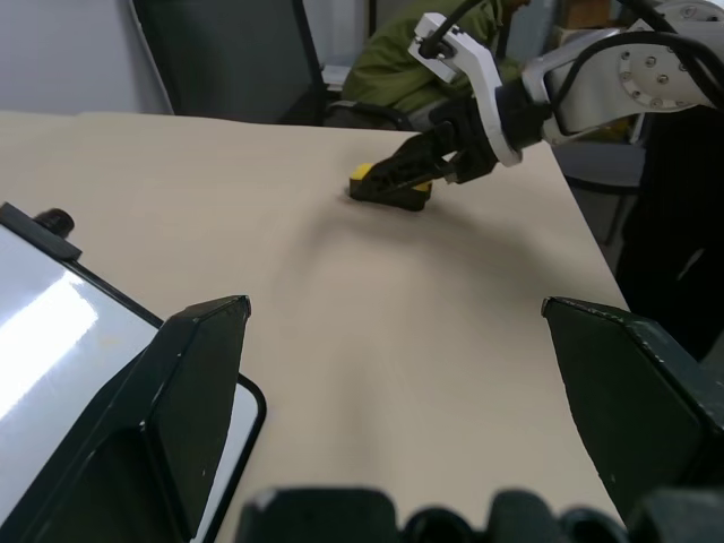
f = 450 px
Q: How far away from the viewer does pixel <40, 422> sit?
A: 143 mm.
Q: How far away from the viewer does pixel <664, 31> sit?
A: 239 mm.
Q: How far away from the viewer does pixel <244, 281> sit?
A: 302 mm.
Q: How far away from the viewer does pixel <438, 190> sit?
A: 409 mm.
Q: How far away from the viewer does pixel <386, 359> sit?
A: 245 mm.
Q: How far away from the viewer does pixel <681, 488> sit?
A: 60 mm.
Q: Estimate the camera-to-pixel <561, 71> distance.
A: 281 mm.
